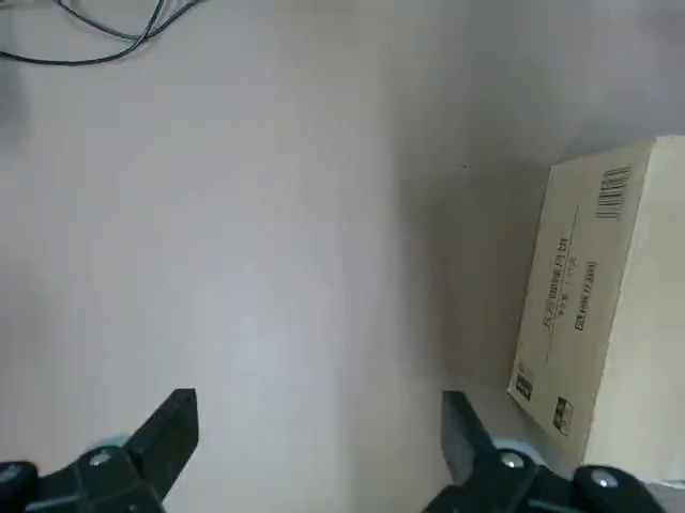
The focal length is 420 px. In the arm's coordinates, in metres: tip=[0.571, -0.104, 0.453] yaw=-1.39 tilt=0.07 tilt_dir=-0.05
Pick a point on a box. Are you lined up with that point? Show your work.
Box: pixel (597, 376)
Going straight down, the gripper lands at: (339, 278)
Gap right in the image: about 0.263 m
Gap up in the image: about -0.081 m
Image right, in the arm's axes = (cos(yaw), sin(yaw)) = (cos(-1.39), sin(-1.39)) = (0.180, -0.984)
Image up, in the arm's axes = (-sin(yaw), cos(yaw)) = (0.984, 0.180)
Move = gap right * image right + gap up * image up = 0.263 * (0.180, -0.984) + (-0.081) * (0.984, 0.180) = (-0.032, -0.273) m
Goal = tip + move = (0.571, -0.104) + (-0.032, -0.273) = (0.539, -0.377) m
Length of the move = sqrt((-0.032)^2 + (-0.273)^2) = 0.275 m
Lined up (within 0.02 m)? 0.275 >= 0.02, so no
